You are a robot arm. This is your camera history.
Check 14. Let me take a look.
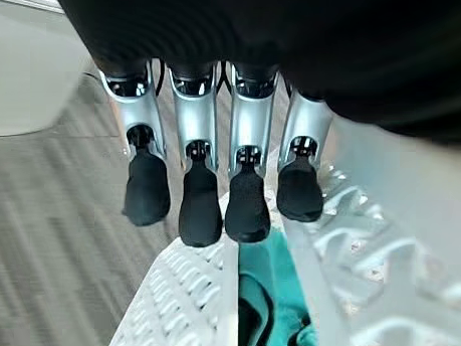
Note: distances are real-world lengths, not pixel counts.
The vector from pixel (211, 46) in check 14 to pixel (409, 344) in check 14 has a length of 8.8 centimeters.
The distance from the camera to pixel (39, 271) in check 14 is 69.5 centimeters.
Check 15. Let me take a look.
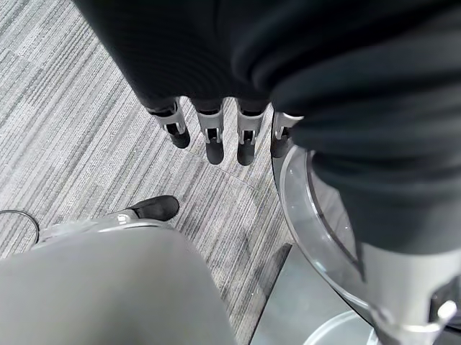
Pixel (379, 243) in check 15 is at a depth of 6.5 centimeters.
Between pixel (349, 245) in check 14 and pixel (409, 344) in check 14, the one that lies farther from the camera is pixel (349, 245) in check 14.
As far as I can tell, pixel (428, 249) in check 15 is 5.7 centimeters from the camera.
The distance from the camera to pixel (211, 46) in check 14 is 7.0 centimeters.
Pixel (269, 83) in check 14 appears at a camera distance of 9.7 centimeters.
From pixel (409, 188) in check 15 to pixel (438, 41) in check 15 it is 3.0 centimeters.
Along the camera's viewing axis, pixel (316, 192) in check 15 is 32.7 centimeters out.
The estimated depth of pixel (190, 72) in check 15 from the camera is 7.5 centimeters.
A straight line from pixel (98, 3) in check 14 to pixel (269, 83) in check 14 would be 5.0 centimeters long.
